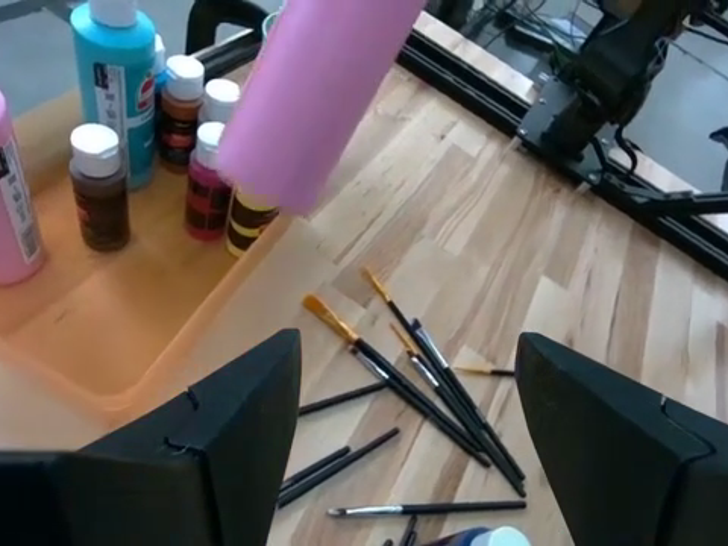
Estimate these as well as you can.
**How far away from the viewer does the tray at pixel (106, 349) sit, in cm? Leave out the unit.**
33.2

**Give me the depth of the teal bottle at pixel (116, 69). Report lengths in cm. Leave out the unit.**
31.6

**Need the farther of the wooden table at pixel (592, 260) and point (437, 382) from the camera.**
wooden table at pixel (592, 260)

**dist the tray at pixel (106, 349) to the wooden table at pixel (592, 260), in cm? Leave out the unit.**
50.9

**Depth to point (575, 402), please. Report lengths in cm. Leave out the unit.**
8.0

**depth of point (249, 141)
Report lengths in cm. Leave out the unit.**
20.1

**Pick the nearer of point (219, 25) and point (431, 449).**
point (431, 449)

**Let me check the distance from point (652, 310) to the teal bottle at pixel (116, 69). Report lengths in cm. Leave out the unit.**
57.8

